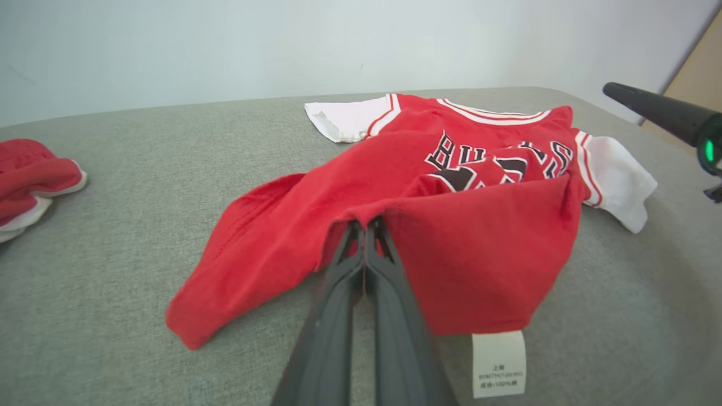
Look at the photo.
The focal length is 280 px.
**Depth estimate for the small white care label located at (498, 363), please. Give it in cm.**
Approximately 14.4cm.

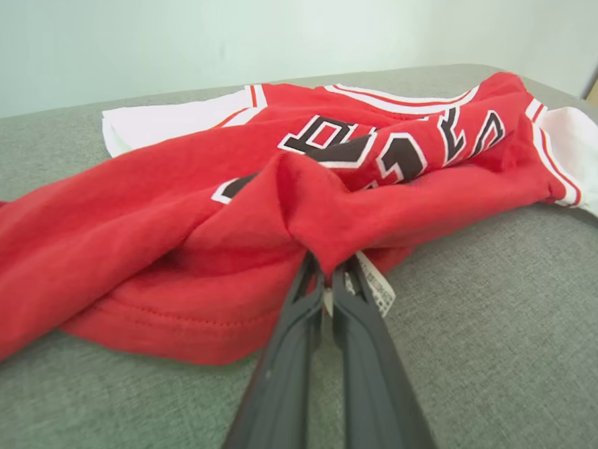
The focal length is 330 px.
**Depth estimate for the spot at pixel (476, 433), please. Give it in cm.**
Approximately 11.0cm.

